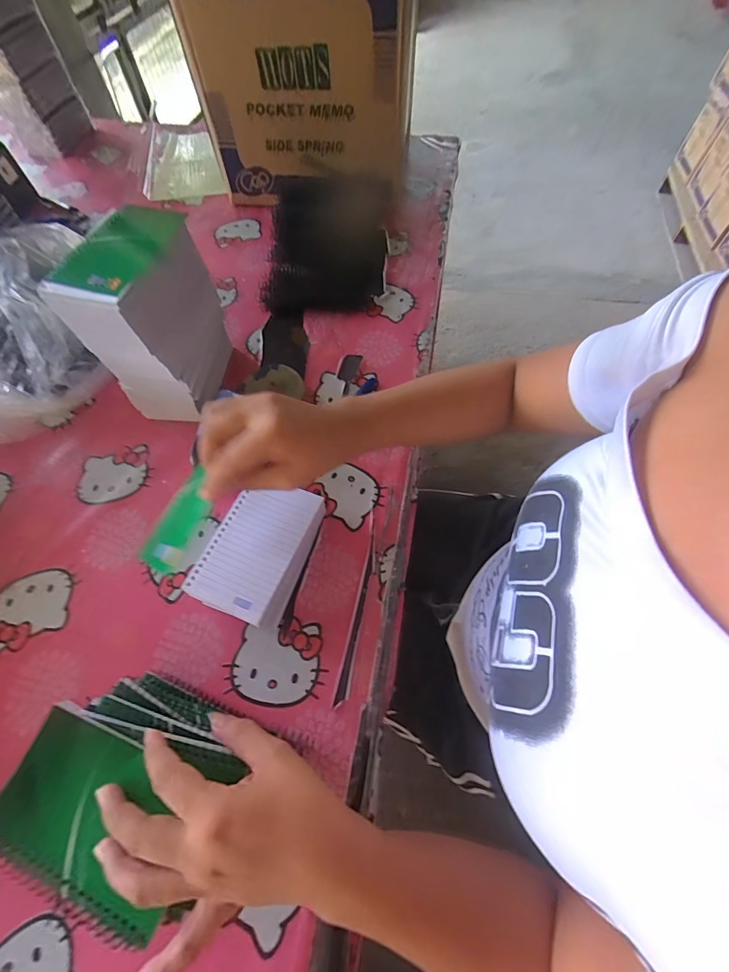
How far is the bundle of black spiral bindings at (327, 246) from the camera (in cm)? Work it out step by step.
Edges: (330, 175), (330, 314)
Physical size ≈ 21.5 cm
Apparent size = 314 − 175 = 139 px
Focal length ≈ 390 px
Distance from the camera = focal length × physical size ÷ apparent size = 390 × 21.5 ÷ 139 = 60.3 cm
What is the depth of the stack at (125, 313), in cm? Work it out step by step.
Edges: (87, 235), (219, 391)
Physical size ≈ 23.2 cm
Apparent size = √((219 − 87)² + (391 − 235)²) = 204 px
Distance from the camera = focal length × physical size ÷ apparent size = 390 × 23.2 ÷ 204 = 44.4 cm
